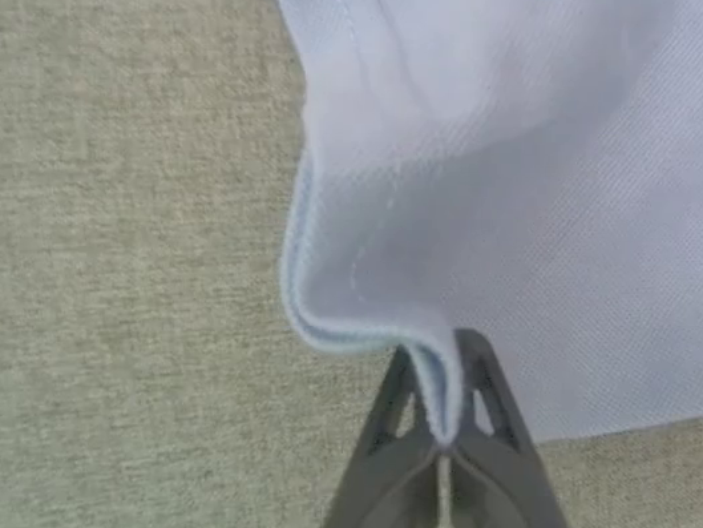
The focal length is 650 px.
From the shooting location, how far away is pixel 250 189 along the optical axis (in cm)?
13.4

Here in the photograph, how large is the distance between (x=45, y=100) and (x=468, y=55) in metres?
0.080

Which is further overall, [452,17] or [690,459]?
[690,459]

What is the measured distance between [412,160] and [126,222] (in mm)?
55

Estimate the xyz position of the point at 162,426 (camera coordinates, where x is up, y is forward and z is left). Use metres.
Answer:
(-0.031, 0.131, 0.035)

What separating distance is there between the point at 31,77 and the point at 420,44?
7.3cm

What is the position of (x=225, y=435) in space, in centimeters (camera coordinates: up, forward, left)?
(-3.3, 13.2, 2.4)

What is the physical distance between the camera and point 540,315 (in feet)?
0.450

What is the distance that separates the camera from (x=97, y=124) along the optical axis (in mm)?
133

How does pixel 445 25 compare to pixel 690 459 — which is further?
pixel 690 459

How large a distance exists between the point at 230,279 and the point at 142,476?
0.130ft

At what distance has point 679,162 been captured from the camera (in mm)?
138

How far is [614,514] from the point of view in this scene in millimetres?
149

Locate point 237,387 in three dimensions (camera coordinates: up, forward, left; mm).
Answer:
(-24, 133, 22)

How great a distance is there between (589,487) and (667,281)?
0.171 ft

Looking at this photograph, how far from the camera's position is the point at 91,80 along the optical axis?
0.134 meters

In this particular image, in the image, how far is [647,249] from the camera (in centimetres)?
13.9

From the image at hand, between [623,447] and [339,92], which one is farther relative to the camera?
[623,447]

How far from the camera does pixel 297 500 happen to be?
0.133 m

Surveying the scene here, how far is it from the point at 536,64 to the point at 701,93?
44 millimetres

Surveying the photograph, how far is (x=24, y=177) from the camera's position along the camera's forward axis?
13.2 centimetres
